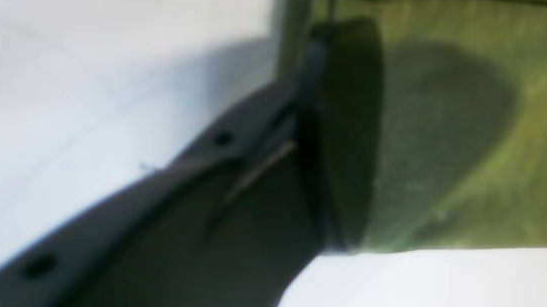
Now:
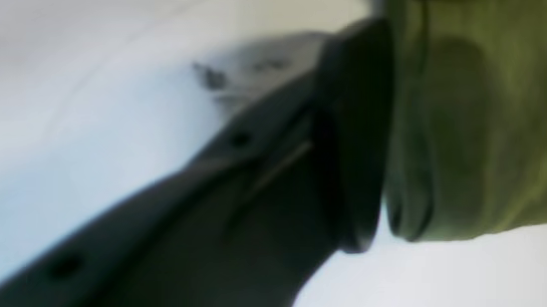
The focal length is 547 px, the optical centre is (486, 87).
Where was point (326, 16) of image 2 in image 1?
hidden
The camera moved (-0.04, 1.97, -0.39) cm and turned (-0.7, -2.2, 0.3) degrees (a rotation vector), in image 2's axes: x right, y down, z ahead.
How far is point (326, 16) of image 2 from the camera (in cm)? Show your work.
Match in image 1: hidden, so can't triangulate
Depth by eye: about 11.5 cm
